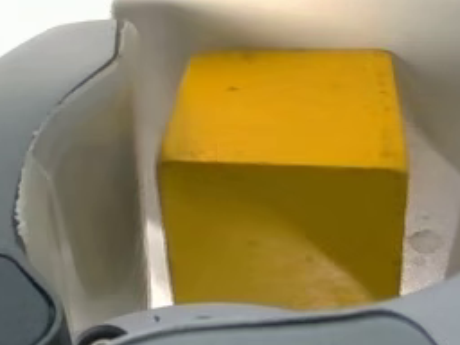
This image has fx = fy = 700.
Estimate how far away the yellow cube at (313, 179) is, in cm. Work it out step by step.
True size ≈ 3.8 cm
Edges: (159, 179), (406, 179)
Apparent size = 406 - 159 = 247 px
Distance from the camera = focal length * true size / apparent size = 700 * 3.8 / 247 = 10.8 cm
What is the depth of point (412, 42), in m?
0.136
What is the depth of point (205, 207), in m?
0.116
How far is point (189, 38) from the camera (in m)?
0.147
